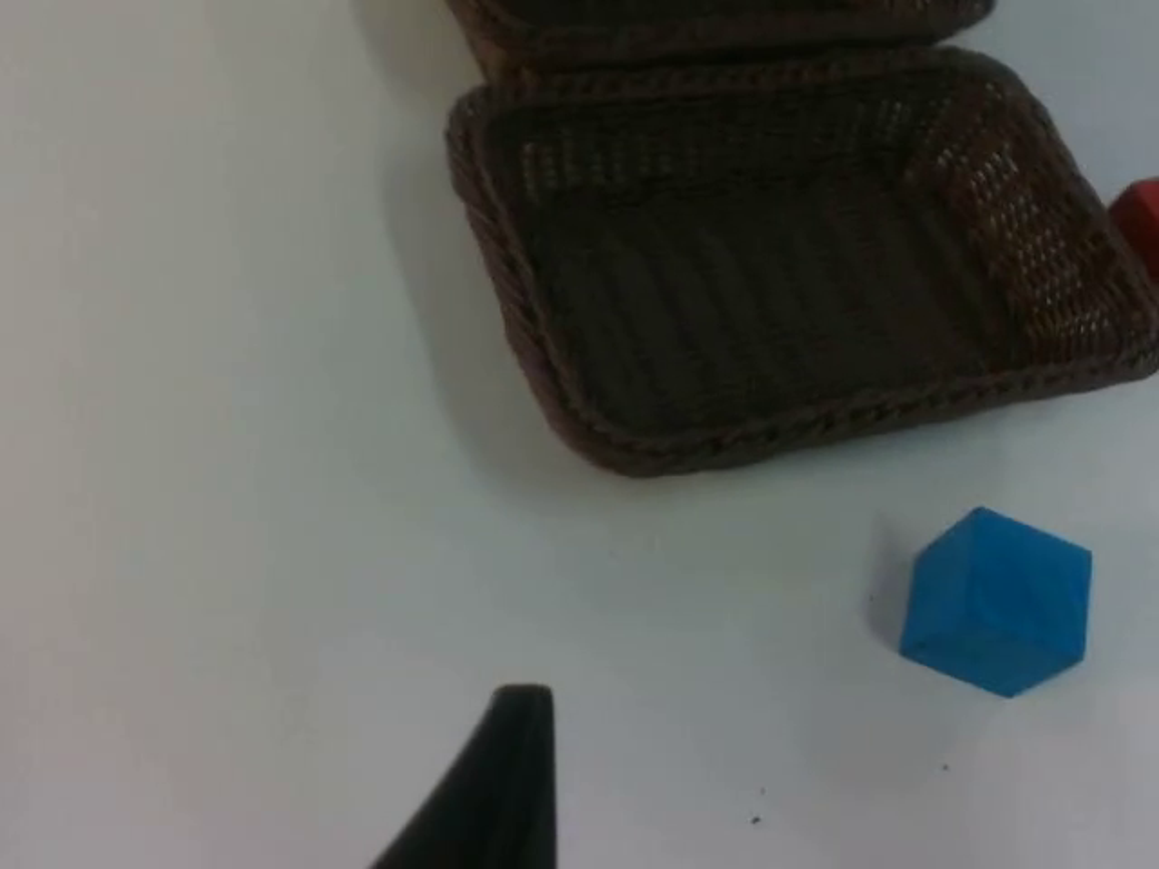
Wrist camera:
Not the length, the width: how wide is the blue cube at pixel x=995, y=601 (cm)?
Something like 7.1 centimeters.
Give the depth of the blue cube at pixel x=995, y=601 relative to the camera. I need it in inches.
The blue cube at pixel x=995, y=601 sits about 16.3 inches away.
